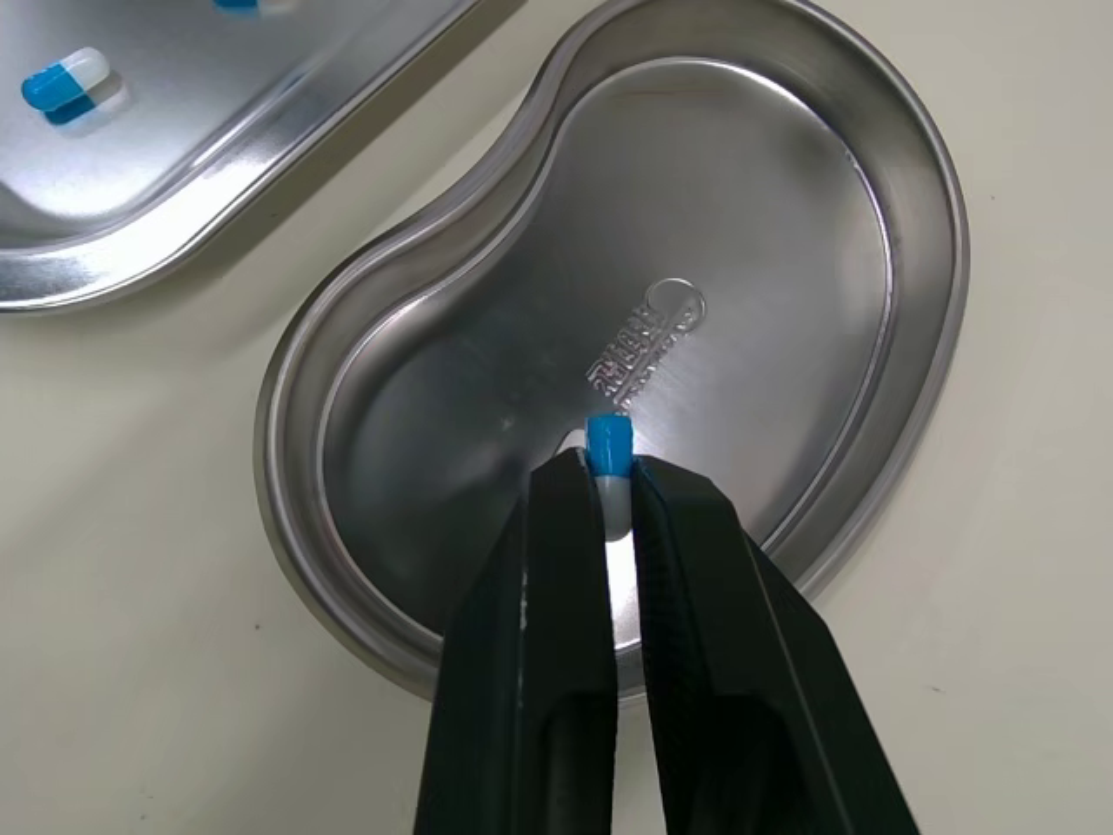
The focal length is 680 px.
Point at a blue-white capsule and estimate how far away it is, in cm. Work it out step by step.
Pixel: (66, 79)
Edge pixels: (28, 101), (106, 59)
Apparent size = √((106 − 28)² + (101 − 59)²) = 89 px
Actual size ≈ 1.9 cm
Depth = focal length × actual size ÷ apparent size = 680 × 1.9 ÷ 89 = 14.5 cm
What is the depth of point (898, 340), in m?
0.169
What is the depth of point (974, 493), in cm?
16.5
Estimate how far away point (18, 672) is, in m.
0.134
